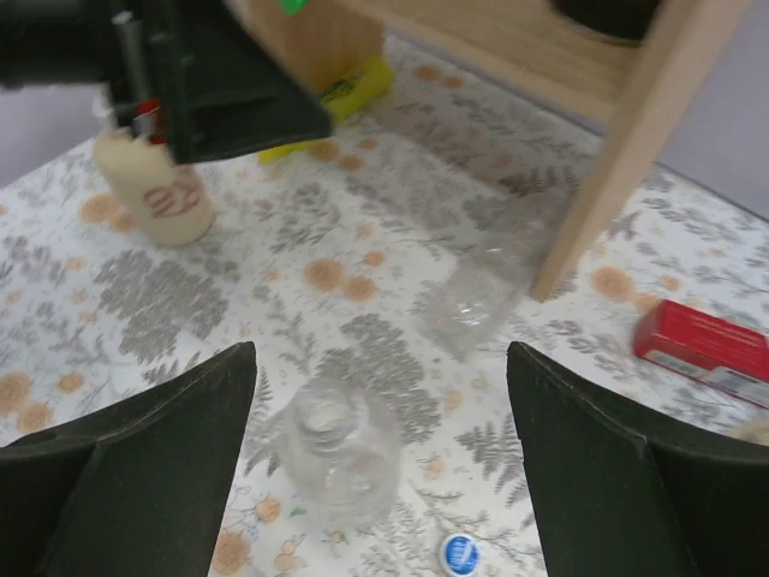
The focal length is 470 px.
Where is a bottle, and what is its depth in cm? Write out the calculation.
Pixel: (338, 441)
Endpoints: (291, 401), (394, 496)
Size in pixels = sqrt((394 - 291)^2 + (496 - 401)^2) = 140 px
True size ≈ 11.6 cm
Distance = focal length * true size / size in pixels = 470 * 11.6 / 140 = 38.9 cm
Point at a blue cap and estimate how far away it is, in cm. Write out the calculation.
Pixel: (460, 555)
Endpoints: (440, 555), (478, 555)
Size in pixels = 478 - 440 = 38 px
True size ≈ 2.7 cm
Distance = focal length * true size / size in pixels = 470 * 2.7 / 38 = 33.4 cm
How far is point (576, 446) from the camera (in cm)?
9.5
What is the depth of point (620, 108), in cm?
27.5
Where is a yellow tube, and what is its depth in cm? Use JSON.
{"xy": [369, 78], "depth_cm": 59.5}
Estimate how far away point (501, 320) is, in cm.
44.7
